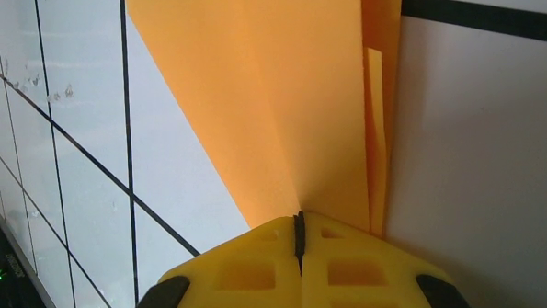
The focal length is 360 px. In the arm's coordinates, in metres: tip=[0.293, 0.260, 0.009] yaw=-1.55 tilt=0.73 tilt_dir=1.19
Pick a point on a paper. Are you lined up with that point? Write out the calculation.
Paper: at (267, 63)
Where the gripper would land, going straight down: (309, 233)
Gap right in the image ≈ -0.007 m
Gap up in the image ≈ 0.045 m
Image right, in the arm's axes = (cos(yaw), sin(yaw)) = (cos(-1.55), sin(-1.55)) = (0.021, -1.000)
Image up, in the arm's axes = (-sin(yaw), cos(yaw)) = (1.000, 0.021)
Move = gap right * image right + gap up * image up = -0.007 * (0.021, -1.000) + 0.045 * (1.000, 0.021) = (0.045, 0.008) m
New position = tip + move = (0.293, 0.260) + (0.045, 0.008) = (0.338, 0.268) m
Distance to move = sqrt(0.045^2 + 0.008^2) = 0.046 m
Lined up (within 0.02 m)? 0.046 >= 0.02, so no
